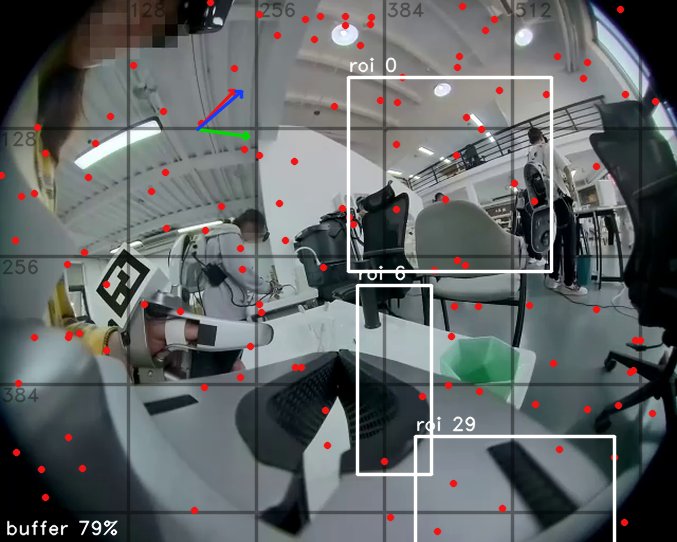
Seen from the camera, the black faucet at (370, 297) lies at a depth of 1.3 feet.
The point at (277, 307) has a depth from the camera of 3.2 feet.
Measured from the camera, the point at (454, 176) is 12.8 feet away.
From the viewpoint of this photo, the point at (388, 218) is 3.5 feet away.
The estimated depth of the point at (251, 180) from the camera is 8.4 feet.
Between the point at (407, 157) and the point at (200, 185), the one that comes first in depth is the point at (200, 185).
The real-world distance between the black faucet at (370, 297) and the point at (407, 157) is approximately 23.9 feet.
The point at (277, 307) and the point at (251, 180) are 9.3 feet apart.
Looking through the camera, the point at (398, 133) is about 16.0 feet away.
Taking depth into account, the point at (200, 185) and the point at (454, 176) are 21.1 feet apart.
